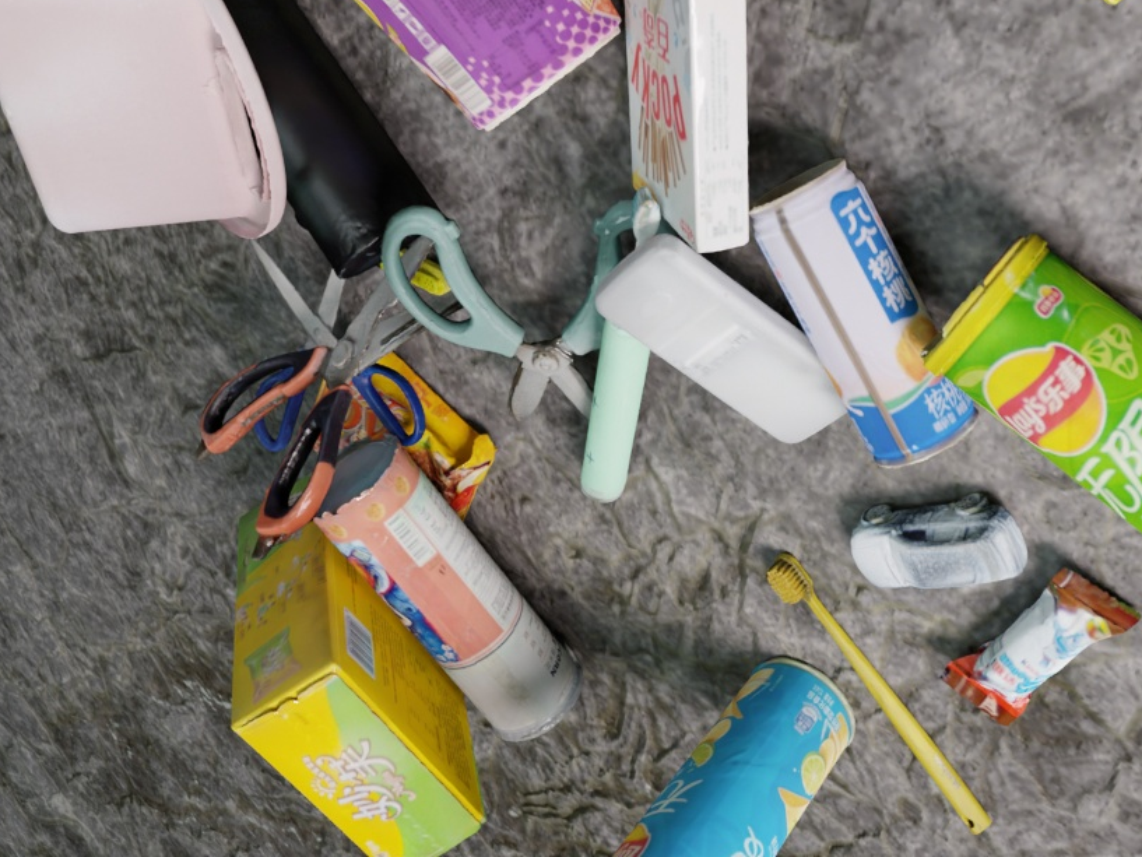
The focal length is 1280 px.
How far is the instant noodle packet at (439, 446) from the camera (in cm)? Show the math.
Opposite edges: (354, 399), (485, 479)
Actual size across the line of sight ≈ 9.9 cm
Size in the image = √((485 − 354)² + (479 − 399)²) = 153 px
Depth = focal length × actual size ÷ size in the image = 1280 × 9.9 ÷ 153 = 82.8 cm
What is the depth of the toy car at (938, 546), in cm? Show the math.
Opposite edges: (851, 555), (1022, 533)
Actual size across the line of sight ≈ 8.5 cm
Size in the image = √((1022 − 851)² + (555 − 533)²) = 172 px
Depth = focal length × actual size ÷ size in the image = 1280 × 8.5 ÷ 172 = 63.3 cm
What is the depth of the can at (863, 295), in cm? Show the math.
Opposite edges: (790, 179), (931, 456)
Actual size across the line of sight ≈ 14.1 cm
Size in the image = √((931 − 790)² + (456 − 179)²) = 311 px
Depth = focal length × actual size ÷ size in the image = 1280 × 14.1 ÷ 311 = 58.0 cm
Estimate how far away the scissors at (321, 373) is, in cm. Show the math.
Opposite edges: (256, 240), (256, 556)
Actual size across the line of sight ≈ 18.5 cm
Size in the image = 556 − 240 = 316 px
Depth = focal length × actual size ÷ size in the image = 1280 × 18.5 ÷ 316 = 74.9 cm
